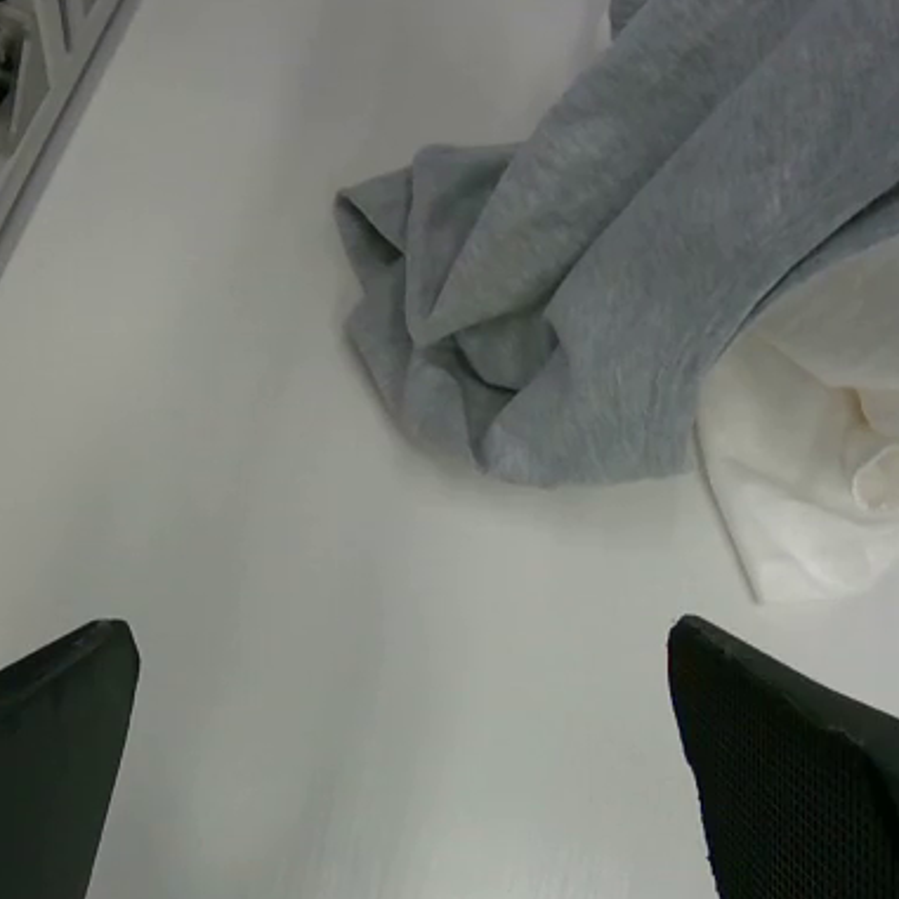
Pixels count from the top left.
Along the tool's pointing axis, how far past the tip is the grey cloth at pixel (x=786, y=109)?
~19.1 centimeters
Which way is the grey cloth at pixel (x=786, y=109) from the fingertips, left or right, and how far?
right: 11.7 centimeters
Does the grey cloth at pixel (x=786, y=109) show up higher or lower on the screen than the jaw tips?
higher
